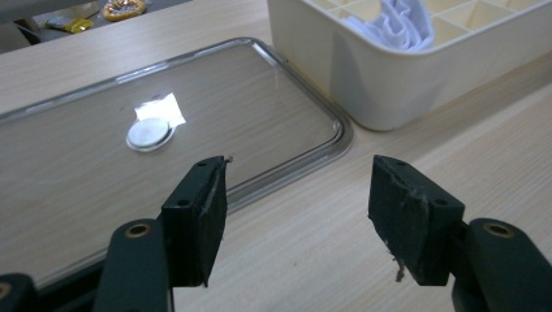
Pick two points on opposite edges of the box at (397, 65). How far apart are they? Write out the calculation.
Actual size ≈ 20.8 cm
Opposite edges: (293, 65), (520, 65)
Size in the image = 520 − 293 = 227 px
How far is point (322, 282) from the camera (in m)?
0.161
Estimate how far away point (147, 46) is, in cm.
33.9
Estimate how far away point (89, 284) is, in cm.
6.1
